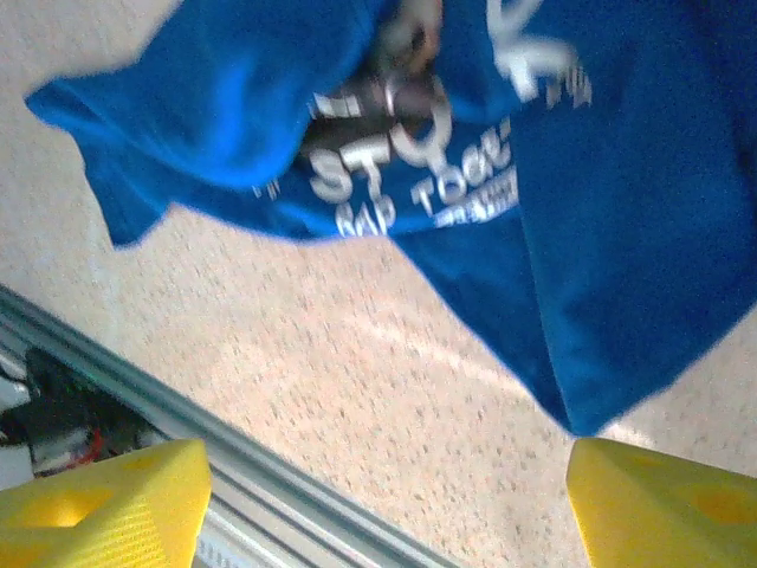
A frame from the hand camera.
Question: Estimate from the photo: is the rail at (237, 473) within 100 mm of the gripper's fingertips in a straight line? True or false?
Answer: False.

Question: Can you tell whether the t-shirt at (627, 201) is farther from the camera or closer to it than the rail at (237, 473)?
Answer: Closer.

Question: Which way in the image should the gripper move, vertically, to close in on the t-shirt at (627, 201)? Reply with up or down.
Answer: Up.

